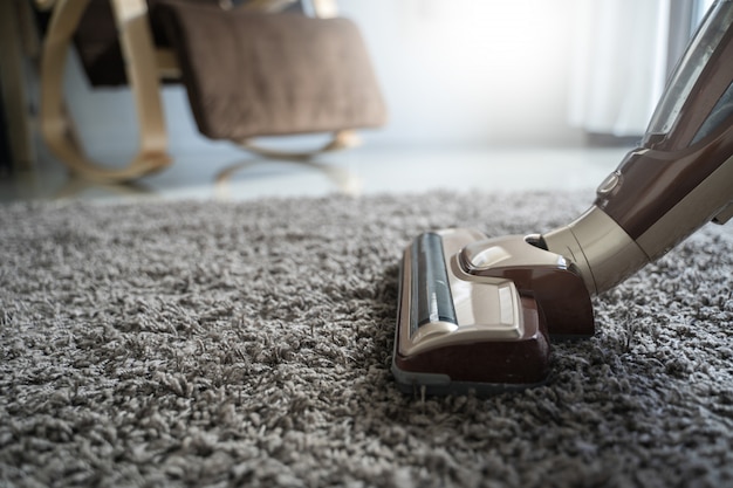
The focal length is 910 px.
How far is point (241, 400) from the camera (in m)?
0.729
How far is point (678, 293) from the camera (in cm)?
92.8
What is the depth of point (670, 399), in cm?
70.8
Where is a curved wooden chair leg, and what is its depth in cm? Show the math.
Location: (306, 156)
Edge pixels: (242, 148), (360, 142)
Apparent size = sqrt((360 - 242)**2 + (148 - 142)**2) = 118 px
Physical size ~ 31.4 cm
Distance = focal length * physical size / apparent size = 910 * 31.4 / 118 = 242.2 cm
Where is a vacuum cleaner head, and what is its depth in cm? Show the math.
Location: (484, 313)
Edge pixels: (397, 334), (584, 287)
Apparent size = sqrt((584 - 397)**2 + (334 - 287)**2) = 193 px
Physical size ~ 16.3 cm
Distance = focal length * physical size / apparent size = 910 * 16.3 / 193 = 76.9 cm
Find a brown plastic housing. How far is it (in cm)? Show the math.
Location: (490, 356)
Edge pixels: (401, 370), (549, 346)
Apparent size = sqrt((549 - 401)**2 + (370 - 346)**2) = 150 px
Physical size ~ 11.8 cm
Distance = focal length * physical size / apparent size = 910 * 11.8 / 150 = 71.6 cm
